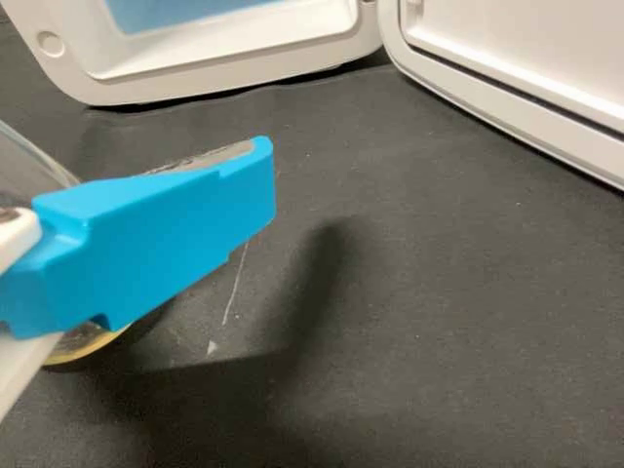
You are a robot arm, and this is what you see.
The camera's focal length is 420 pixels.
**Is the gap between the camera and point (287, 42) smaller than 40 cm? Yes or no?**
yes

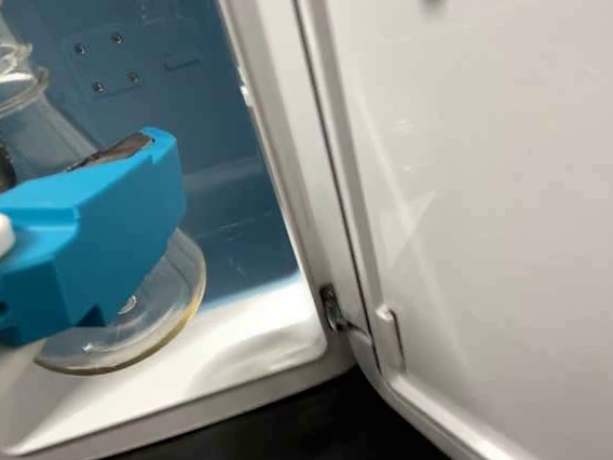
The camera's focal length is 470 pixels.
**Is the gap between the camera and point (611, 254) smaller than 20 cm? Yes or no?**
yes

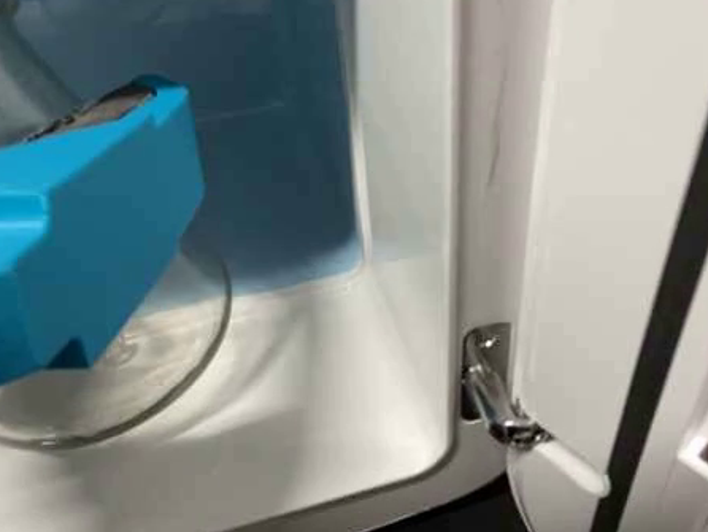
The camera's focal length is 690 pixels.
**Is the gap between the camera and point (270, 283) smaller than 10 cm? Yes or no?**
no

